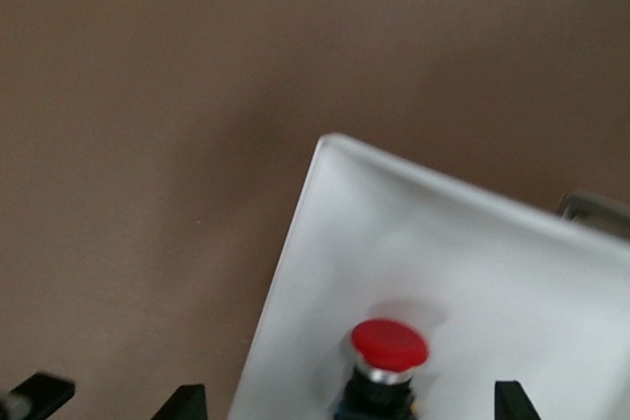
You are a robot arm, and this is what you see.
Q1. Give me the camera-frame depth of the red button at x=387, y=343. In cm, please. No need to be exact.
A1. ~24 cm.

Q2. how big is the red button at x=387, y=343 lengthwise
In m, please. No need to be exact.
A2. ~0.04 m.

